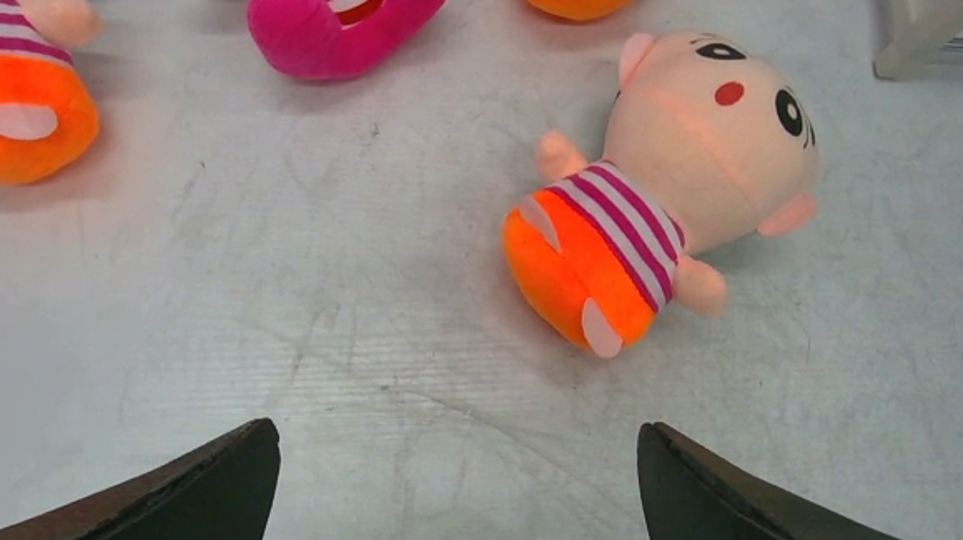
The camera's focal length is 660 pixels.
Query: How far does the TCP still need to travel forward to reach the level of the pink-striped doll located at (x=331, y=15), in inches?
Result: 9.8 in
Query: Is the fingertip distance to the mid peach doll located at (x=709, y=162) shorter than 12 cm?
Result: no
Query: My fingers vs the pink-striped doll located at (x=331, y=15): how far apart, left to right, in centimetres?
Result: left: 7.2 cm
